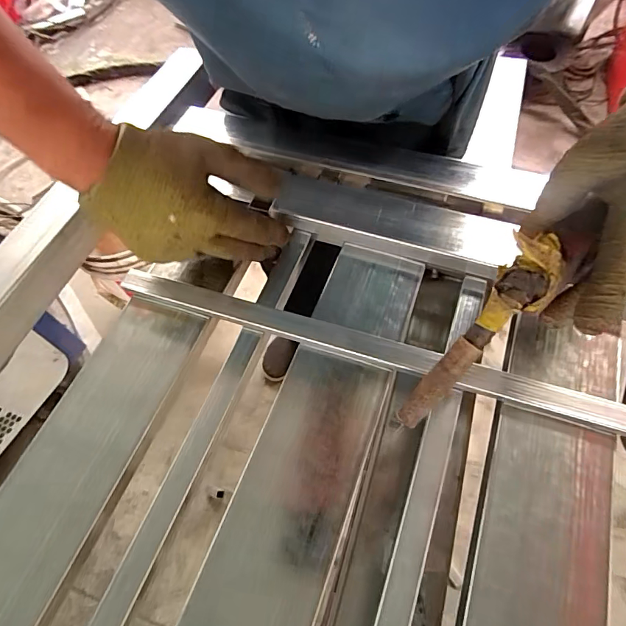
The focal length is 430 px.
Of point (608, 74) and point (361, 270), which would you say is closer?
point (361, 270)

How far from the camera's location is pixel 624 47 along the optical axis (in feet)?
5.40

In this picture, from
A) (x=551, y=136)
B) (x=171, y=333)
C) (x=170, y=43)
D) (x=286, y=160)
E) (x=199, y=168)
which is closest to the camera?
(x=199, y=168)

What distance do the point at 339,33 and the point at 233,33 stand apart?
7.4cm

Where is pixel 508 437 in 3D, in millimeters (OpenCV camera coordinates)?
(140, 89, 306)

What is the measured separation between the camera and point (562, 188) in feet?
0.96

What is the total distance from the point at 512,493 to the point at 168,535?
0.764ft

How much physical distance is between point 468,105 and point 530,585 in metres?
0.45

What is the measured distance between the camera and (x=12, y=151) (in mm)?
1702

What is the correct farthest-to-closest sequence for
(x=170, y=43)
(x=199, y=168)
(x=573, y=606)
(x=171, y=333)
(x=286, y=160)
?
(x=170, y=43) → (x=286, y=160) → (x=171, y=333) → (x=199, y=168) → (x=573, y=606)

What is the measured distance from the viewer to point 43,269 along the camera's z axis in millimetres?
383

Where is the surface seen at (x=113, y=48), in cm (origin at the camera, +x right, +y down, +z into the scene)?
(-92.7, -122.4, 198.1)

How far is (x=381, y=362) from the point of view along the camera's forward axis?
0.34 meters

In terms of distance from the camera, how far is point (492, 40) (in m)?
0.28

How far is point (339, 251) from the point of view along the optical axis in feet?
1.31

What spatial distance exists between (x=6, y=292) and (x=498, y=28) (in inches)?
16.51

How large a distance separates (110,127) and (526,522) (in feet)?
1.29

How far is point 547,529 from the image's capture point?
0.28m

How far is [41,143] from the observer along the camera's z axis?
0.973 feet

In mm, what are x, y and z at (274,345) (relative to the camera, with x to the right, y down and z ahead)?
(-32, 27, 355)

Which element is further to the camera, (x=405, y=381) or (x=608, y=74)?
(x=608, y=74)

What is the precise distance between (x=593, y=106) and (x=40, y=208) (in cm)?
198.9

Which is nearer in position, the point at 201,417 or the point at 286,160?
the point at 201,417
